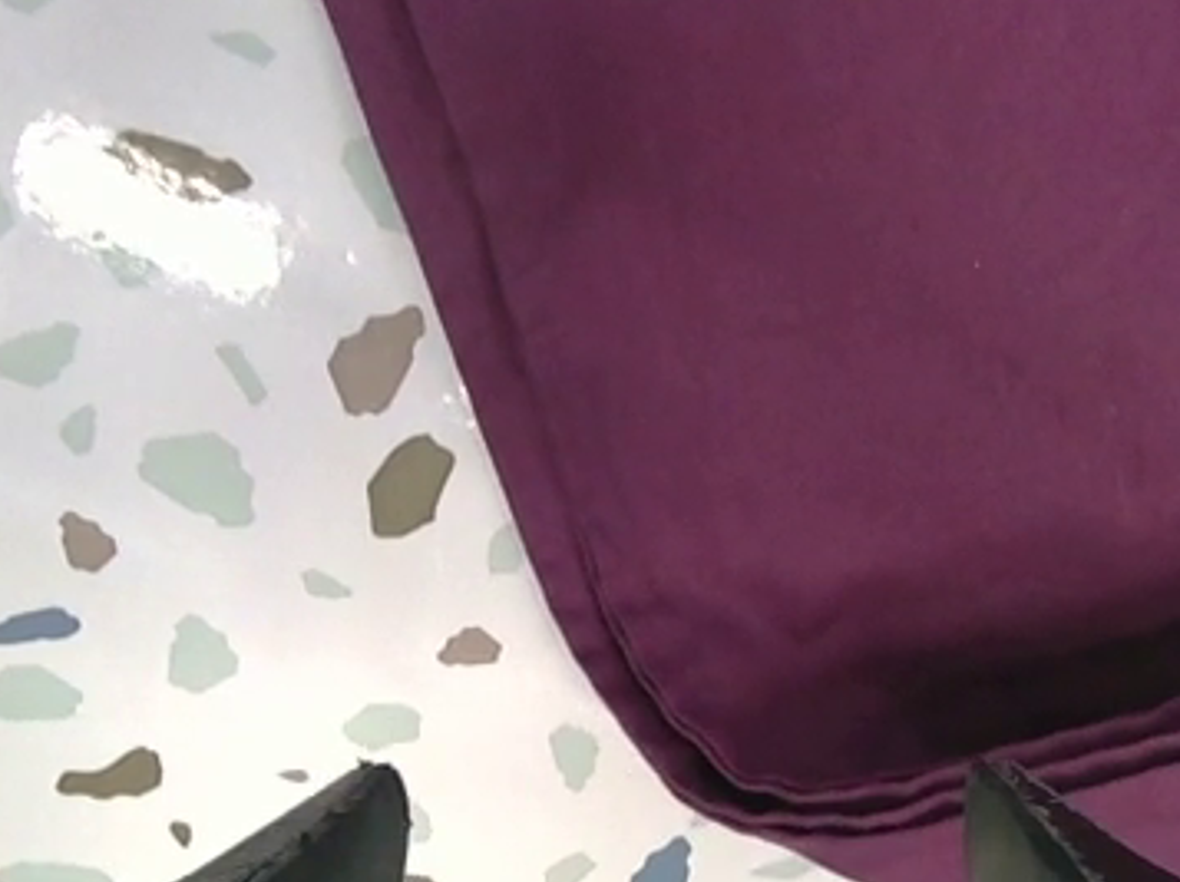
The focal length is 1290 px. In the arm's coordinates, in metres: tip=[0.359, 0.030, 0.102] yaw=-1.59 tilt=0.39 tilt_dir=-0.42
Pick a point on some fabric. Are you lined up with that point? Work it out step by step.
Fabric: at (1079, 262)
Spot straight below the gripper: (627, 475)
Offset right in the image ≈ 0.078 m
Offset up in the image ≈ 0.035 m
Image right, in the arm's axes = (cos(yaw), sin(yaw)) = (cos(-1.59), sin(-1.59)) = (-0.019, -1.000)
Image up, in the arm's axes = (-sin(yaw), cos(yaw)) = (1.000, -0.019)
Move = offset right * image right + offset up * image up = 0.078 * (-0.019, -1.000) + 0.035 * (1.000, -0.019) = (0.034, -0.079) m
Goal = tip + move = (0.359, 0.030) + (0.034, -0.079) = (0.393, -0.049) m
Distance to move = sqrt(0.034^2 + (-0.079)^2) = 0.086 m
Lined up (within 0.02 m)? 0.086 >= 0.02, so no
